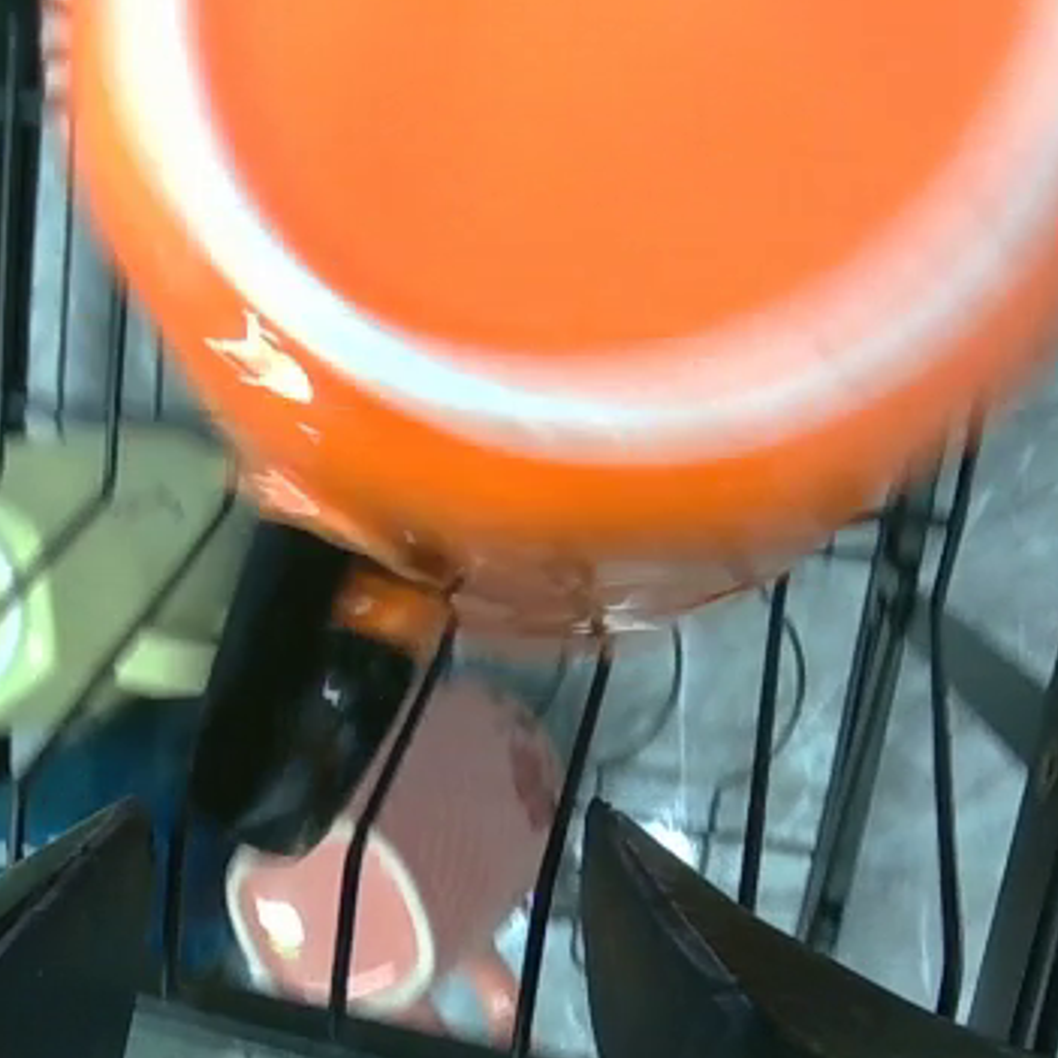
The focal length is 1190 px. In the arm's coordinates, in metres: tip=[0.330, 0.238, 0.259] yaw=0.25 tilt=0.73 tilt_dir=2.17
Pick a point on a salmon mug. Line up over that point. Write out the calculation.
Salmon mug: pixel (571, 293)
Spot straight below the gripper: (620, 609)
Error right in the image ≈ 0.033 m (as if seen from straight overhead; perspective puts the point's pixel left of the landing spot)
Error up in the image ≈ 0.059 m
Image right, in the arm's axes = (cos(yaw), sin(yaw)) = (cos(0.25), sin(0.25)) = (0.969, 0.247)
Image up, in the arm's axes = (-sin(yaw), cos(yaw)) = (-0.247, 0.969)
Move = error right × image right + error up × image up = 0.033 × (0.969, 0.247) + 0.059 × (-0.247, 0.969) = (0.017, 0.065) m
Target = tip + move = (0.330, 0.238) + (0.017, 0.065) = (0.347, 0.303) m
Distance to move = √(0.017² + 0.065²) = 0.067 m
Lined up before the move (within 0.02 m)? 0.067 ≥ 0.02, so no
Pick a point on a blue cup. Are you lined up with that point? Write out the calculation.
Blue cup: pixel (134, 758)
Spot straight below the gripper: (620, 609)
Error right in the image ≈ -0.117 m
Error up in the image ≈ -0.033 m
Image right, in the arm's axes = (cos(yaw), sin(yaw)) = (cos(0.25), sin(0.25)) = (0.969, 0.247)
Image up, in the arm's axes = (-sin(yaw), cos(yaw)) = (-0.247, 0.969)
Move = error right × image right + error up × image up = -0.117 × (0.969, 0.247) + (-0.033) × (-0.247, 0.969) = (-0.105, -0.061) m
Target = tip + move = (0.330, 0.238) + (-0.105, -0.061) = (0.225, 0.177) m
Distance to move = √((-0.105)² + (-0.061)²) = 0.121 m
Lined up (within 0.02 m)? 0.121 ≥ 0.02, so no
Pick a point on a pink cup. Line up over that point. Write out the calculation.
Pink cup: pixel (456, 842)
Spot straight below the gripper: (620, 609)
Error right in the image ≈ -0.024 m
Error up in the image ≈ -0.045 m
Image right, in the arm's axes = (cos(yaw), sin(yaw)) = (cos(0.25), sin(0.25)) = (0.969, 0.247)
Image up, in the arm's axes = (-sin(yaw), cos(yaw)) = (-0.247, 0.969)
Move = error right × image right + error up × image up = -0.024 × (0.969, 0.247) + (-0.045) × (-0.247, 0.969) = (-0.012, -0.050) m
Target = tip + move = (0.330, 0.238) + (-0.012, -0.050) = (0.318, 0.188) m
Distance to move = √((-0.012)² + (-0.050)²) = 0.051 m
Lined up before the move (within 0.02 m)? 0.051 ≥ 0.02, so no
